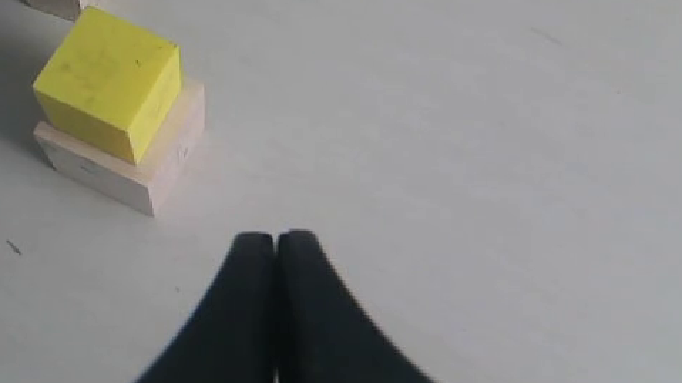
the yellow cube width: 7.6 cm.
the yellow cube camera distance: 39.4 cm.
